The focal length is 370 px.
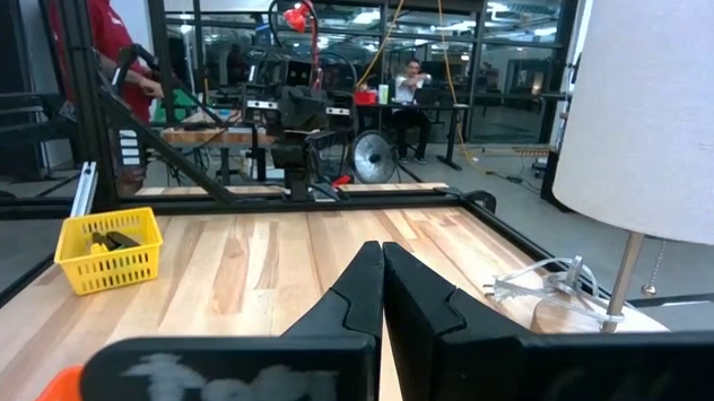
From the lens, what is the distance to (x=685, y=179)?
256 mm

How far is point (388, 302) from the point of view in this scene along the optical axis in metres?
0.092

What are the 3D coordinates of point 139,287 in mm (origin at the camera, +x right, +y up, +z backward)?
(-288, -115, -480)

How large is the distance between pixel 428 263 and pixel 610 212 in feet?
1.021

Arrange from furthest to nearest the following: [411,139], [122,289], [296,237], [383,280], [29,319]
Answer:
[411,139], [296,237], [122,289], [29,319], [383,280]

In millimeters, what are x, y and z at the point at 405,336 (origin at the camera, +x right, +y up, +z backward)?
(11, -30, -82)

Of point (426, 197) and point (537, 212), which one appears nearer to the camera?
point (426, 197)

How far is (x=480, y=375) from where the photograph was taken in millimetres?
48

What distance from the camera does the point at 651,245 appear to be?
241.2cm

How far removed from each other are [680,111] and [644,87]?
28mm

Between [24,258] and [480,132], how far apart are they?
3864 mm

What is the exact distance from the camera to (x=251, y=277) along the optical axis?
51.8cm

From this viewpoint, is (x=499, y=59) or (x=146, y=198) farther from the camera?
(x=499, y=59)

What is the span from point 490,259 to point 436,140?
10.975ft

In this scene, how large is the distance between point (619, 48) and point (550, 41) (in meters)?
4.227

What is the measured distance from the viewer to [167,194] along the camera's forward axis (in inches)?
30.13

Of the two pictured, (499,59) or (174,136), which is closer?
(174,136)

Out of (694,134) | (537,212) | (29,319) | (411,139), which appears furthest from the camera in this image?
(411,139)

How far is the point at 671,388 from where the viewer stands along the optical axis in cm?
3.6

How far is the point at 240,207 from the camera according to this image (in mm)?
735

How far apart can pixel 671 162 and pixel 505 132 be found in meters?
3.953

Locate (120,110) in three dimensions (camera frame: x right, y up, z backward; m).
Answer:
(-0.425, 0.162, -0.652)

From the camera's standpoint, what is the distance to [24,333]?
39.0 centimetres
